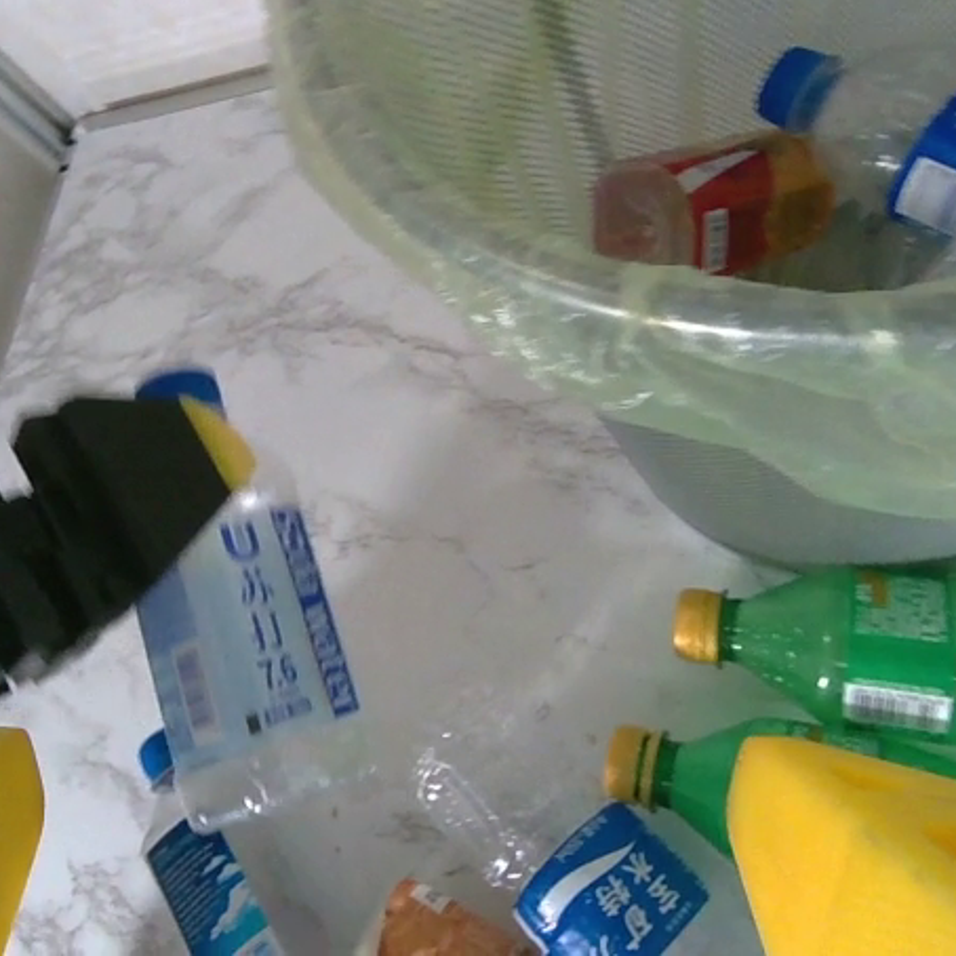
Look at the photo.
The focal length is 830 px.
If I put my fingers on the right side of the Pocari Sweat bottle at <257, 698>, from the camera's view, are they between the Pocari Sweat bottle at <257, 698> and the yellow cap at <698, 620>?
yes

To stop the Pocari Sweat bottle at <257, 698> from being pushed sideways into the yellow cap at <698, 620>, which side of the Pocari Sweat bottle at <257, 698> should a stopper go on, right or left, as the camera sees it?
right

